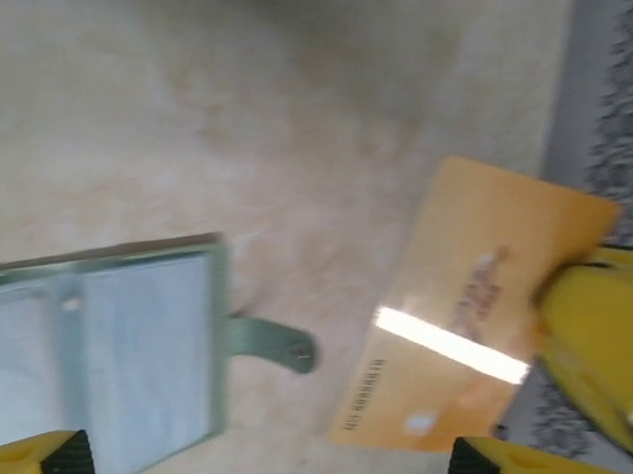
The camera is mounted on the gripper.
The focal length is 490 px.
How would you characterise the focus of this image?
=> Somewhat blurry
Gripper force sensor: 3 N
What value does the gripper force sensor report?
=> 3 N
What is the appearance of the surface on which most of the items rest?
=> Beige and mottled, resembling stone
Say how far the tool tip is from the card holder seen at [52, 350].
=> 0.119 m
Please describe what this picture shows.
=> A yellow gripper is positioned at an orange card, which lies to the right of an open, pale green holder with clear pockets and a snap strap.
